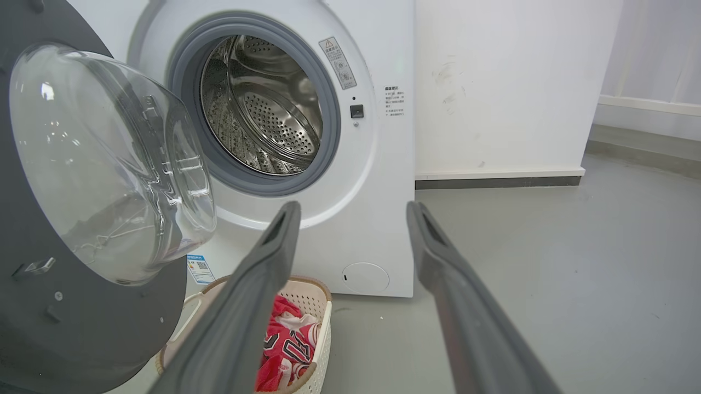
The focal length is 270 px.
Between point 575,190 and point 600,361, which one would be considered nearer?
point 600,361

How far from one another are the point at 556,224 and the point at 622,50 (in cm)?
92.9

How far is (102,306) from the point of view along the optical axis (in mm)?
234

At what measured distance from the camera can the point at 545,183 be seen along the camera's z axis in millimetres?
1042

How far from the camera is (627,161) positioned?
3.737 ft

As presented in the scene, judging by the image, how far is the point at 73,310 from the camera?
206 mm

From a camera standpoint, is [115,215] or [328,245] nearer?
[115,215]

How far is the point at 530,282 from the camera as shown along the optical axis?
68.3 centimetres

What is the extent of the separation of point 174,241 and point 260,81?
2.161 ft

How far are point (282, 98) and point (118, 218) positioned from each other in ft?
2.18

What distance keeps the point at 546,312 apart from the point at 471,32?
83.1cm

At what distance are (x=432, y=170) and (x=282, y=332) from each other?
0.83 metres

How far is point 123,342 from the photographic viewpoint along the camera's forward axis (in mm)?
246

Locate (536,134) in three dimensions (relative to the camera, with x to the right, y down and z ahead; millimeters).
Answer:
(685, -216, 963)

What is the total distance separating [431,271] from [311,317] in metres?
0.59

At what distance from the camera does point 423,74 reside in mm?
923

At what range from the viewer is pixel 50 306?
18.8cm

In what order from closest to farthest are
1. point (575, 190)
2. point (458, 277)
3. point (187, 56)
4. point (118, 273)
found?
point (458, 277), point (118, 273), point (187, 56), point (575, 190)

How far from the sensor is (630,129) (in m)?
1.24

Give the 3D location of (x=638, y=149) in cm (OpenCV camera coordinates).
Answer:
(126.8, -19.1, 111.4)

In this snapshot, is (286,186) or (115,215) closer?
(115,215)

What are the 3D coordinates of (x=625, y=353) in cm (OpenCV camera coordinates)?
(55.3, 32.0, 50.1)

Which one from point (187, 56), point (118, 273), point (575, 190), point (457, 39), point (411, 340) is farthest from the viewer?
point (575, 190)
